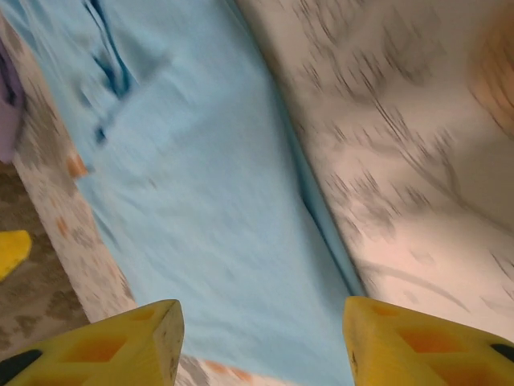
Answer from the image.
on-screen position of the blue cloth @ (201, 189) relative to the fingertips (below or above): above
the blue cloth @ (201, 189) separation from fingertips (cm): 10
